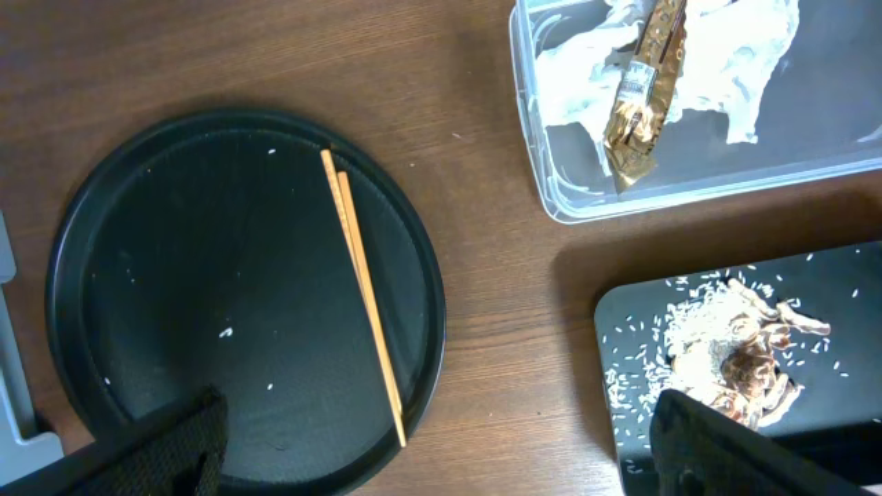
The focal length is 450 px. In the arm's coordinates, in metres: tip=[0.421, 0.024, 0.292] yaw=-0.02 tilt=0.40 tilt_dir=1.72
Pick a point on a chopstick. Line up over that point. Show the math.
Chopstick: at (338, 179)
Spot straight below the gripper: (462, 275)
Gap right in the image ≈ -0.109 m
Gap up in the image ≈ 0.083 m
Image right, in the arm's axes = (cos(yaw), sin(yaw)) = (cos(-0.02), sin(-0.02)) = (1.000, -0.020)
Image up, in the arm's axes = (-sin(yaw), cos(yaw)) = (0.020, 1.000)
Move = gap right * image right + gap up * image up = -0.109 * (1.000, -0.020) + 0.083 * (0.020, 1.000) = (-0.107, 0.085) m
Goal = tip + move = (0.421, 0.024) + (-0.107, 0.085) = (0.314, 0.109) m
Length of the move = sqrt((-0.107)^2 + 0.085^2) = 0.137 m
Already lined up (within 0.02 m)? 0.137 >= 0.02, so no
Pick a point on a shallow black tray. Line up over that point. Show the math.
Shallow black tray: at (200, 250)
Spot straight below the gripper: (462, 275)
Gap right in the image ≈ -0.239 m
Gap up in the image ≈ 0.019 m
Image right, in the arm's axes = (cos(yaw), sin(yaw)) = (cos(-0.02), sin(-0.02)) = (1.000, -0.020)
Image up, in the arm's axes = (-sin(yaw), cos(yaw)) = (0.020, 1.000)
Move = gap right * image right + gap up * image up = -0.239 * (1.000, -0.020) + 0.019 * (0.020, 1.000) = (-0.239, 0.024) m
Goal = tip + move = (0.421, 0.024) + (-0.239, 0.024) = (0.182, 0.048) m
Length of the move = sqrt((-0.239)^2 + 0.024^2) = 0.240 m
Already lined up (within 0.02 m)? 0.240 >= 0.02, so no
